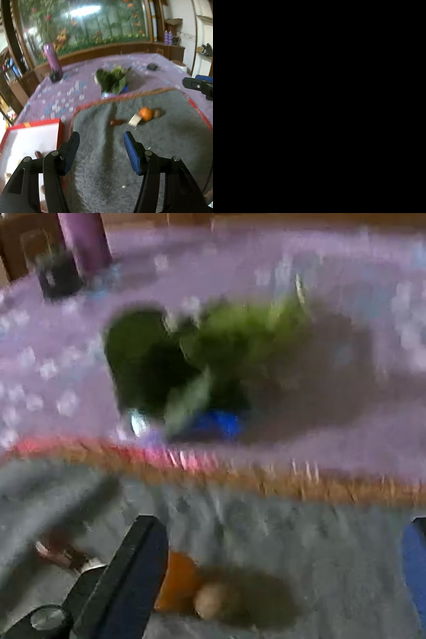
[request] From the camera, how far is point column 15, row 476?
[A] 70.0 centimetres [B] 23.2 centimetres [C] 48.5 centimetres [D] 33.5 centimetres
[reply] D
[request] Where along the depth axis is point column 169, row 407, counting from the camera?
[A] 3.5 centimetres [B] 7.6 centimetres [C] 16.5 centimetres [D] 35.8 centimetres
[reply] D
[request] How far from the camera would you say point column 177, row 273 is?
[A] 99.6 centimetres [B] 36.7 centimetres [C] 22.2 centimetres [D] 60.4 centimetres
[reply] D
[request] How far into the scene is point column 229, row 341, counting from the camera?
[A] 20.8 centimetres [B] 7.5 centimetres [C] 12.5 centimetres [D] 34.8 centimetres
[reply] D
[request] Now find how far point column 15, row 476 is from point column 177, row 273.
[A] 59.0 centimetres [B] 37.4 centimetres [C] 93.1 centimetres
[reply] B
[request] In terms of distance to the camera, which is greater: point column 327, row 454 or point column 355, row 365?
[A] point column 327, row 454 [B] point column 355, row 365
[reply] B
